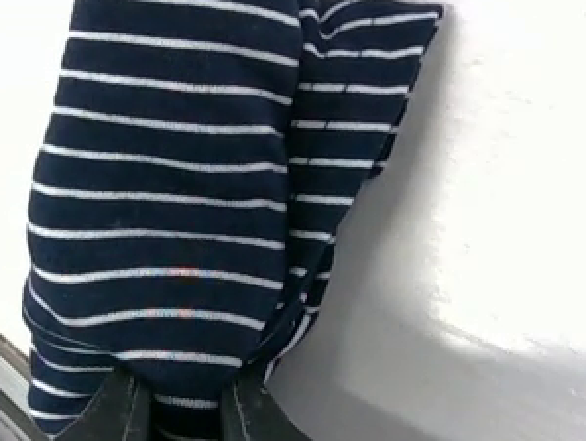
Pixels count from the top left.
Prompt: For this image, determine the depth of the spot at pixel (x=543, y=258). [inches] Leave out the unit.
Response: 5.2

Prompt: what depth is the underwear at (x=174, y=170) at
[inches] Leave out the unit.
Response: 5.1

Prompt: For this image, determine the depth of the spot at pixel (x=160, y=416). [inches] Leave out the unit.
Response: 5.0

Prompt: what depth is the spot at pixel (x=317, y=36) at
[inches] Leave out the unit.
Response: 5.7

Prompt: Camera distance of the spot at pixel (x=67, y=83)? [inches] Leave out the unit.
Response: 5.2

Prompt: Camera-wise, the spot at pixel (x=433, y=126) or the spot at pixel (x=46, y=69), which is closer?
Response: spot at pixel (x=433, y=126)

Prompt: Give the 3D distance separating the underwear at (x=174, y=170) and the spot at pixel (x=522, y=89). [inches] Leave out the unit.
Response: 2.4

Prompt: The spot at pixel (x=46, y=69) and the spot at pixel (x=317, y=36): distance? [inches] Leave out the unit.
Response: 4.3

